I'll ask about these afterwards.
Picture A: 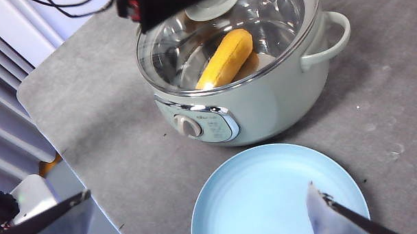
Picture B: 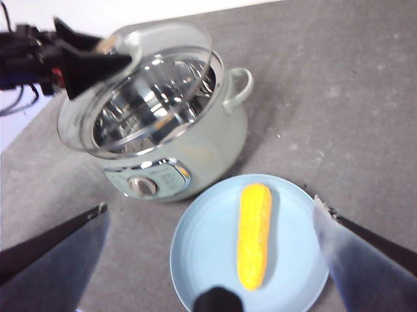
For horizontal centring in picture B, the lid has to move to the right.
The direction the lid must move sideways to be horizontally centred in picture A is left.
